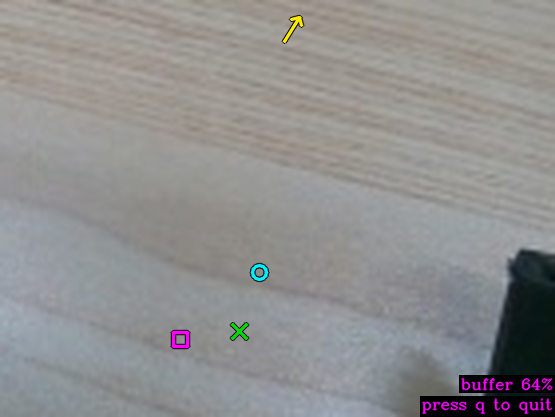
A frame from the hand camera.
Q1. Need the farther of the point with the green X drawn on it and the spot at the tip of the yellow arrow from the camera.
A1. Looks like the spot at the tip of the yellow arrow.

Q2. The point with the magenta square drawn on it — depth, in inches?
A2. The point with the magenta square drawn on it sits about 4 inches away.

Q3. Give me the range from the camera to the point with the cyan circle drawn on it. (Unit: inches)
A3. 4 inches or so.

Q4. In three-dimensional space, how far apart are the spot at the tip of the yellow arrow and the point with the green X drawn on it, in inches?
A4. Close to 2 inches.

